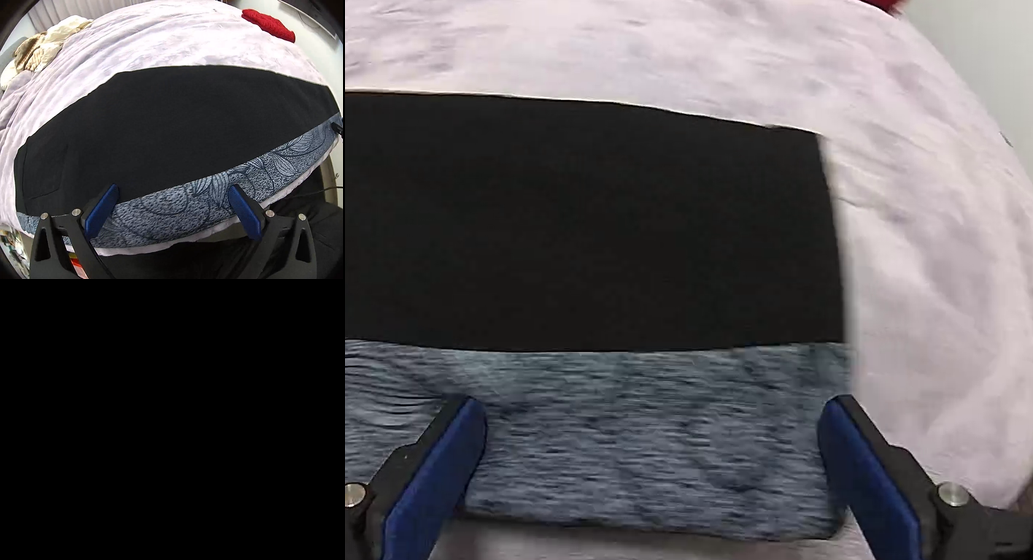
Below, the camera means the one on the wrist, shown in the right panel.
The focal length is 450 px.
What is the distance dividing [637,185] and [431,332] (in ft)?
0.257

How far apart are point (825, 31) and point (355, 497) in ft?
1.212

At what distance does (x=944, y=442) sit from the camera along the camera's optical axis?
15.7 cm

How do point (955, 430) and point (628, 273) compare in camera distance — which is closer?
point (628, 273)

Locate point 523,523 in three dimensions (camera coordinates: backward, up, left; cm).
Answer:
(-9.6, -6.2, 4.1)

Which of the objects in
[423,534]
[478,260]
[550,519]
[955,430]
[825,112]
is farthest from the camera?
[825,112]

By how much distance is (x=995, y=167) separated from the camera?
0.888 feet

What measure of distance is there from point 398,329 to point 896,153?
0.812ft

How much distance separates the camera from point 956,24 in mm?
998

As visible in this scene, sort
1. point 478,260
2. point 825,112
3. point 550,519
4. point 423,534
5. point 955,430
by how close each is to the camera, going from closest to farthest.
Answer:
point 423,534 → point 550,519 → point 478,260 → point 955,430 → point 825,112

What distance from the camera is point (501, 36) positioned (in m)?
0.216

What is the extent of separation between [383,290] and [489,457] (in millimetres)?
55

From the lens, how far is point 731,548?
113mm

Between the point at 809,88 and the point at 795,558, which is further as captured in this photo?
the point at 809,88

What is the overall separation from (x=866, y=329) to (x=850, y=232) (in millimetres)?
44

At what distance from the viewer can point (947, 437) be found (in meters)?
0.158

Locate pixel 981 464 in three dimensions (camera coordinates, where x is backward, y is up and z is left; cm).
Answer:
(-15.7, -8.1, -13.2)

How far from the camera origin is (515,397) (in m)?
0.103

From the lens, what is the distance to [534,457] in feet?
0.324

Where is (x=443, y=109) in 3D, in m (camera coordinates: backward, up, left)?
(-0.137, 0.063, 0.088)

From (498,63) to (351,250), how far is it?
0.141m

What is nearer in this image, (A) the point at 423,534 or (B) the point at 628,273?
(A) the point at 423,534

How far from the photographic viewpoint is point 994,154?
28.4 centimetres
